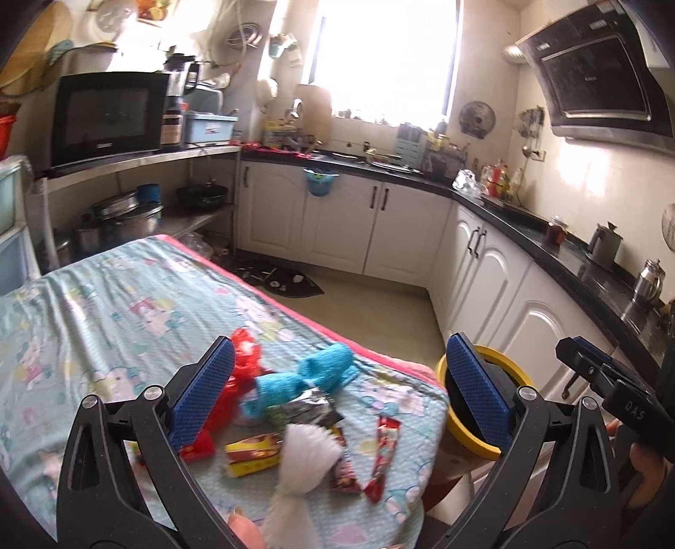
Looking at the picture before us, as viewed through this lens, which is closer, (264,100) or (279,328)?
(279,328)

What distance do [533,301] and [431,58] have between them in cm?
198.3

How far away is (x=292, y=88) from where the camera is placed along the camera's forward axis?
1605 millimetres

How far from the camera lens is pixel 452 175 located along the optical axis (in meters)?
1.652

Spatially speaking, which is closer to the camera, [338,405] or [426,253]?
[338,405]

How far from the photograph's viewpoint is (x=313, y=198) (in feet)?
4.709

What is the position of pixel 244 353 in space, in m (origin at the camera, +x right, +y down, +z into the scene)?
(-0.108, 0.098, 0.278)

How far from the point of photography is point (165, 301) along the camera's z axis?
1.254ft

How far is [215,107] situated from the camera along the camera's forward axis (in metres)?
1.196

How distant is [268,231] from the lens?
1567 mm

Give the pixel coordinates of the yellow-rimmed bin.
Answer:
[470,414]

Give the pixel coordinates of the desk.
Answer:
[106,313]

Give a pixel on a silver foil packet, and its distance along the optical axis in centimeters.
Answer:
(308, 406), 23.7 centimeters

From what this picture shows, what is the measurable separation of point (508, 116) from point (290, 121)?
1.669m

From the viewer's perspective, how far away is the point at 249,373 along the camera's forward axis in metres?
0.261

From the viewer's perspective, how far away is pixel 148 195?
0.895m

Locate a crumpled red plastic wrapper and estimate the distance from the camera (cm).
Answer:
(245,359), 27.0 cm

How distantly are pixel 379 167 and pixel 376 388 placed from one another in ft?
4.499

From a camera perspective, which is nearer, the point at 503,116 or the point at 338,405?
the point at 338,405

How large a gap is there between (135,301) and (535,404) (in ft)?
1.720

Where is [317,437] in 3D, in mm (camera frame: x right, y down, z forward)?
(-16, 133, 175)
